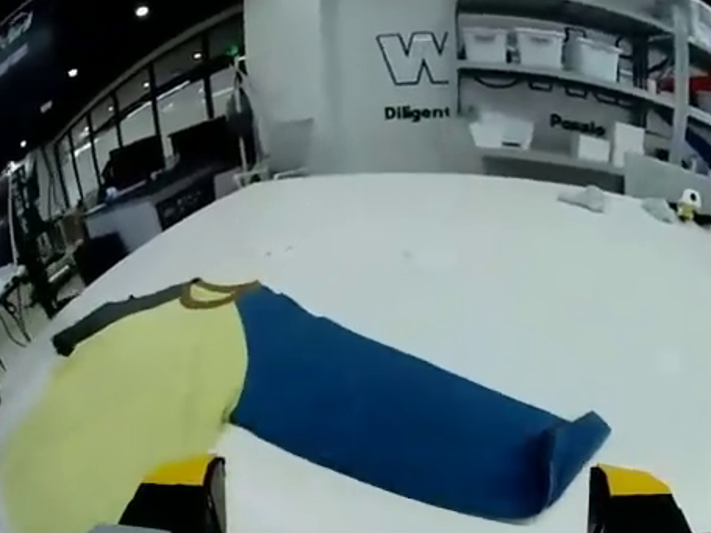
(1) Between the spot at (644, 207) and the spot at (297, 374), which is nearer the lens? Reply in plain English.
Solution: The spot at (297, 374) is nearer.
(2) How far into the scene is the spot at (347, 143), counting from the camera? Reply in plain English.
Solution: The depth is 2626 mm.
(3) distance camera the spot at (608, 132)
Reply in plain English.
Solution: Close to 1625 mm.
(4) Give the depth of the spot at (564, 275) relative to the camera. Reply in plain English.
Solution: 374 mm, roughly.
